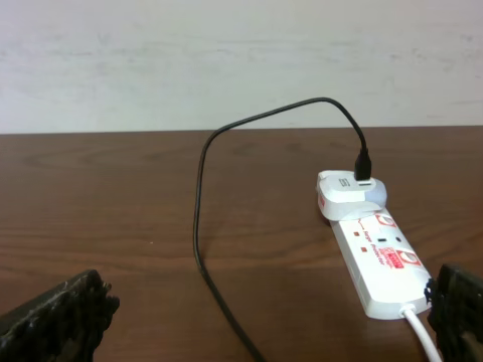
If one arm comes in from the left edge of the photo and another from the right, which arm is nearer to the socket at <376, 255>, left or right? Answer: Right.
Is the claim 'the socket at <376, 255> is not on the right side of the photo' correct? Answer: No.
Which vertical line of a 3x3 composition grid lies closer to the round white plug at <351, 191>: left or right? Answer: Right.
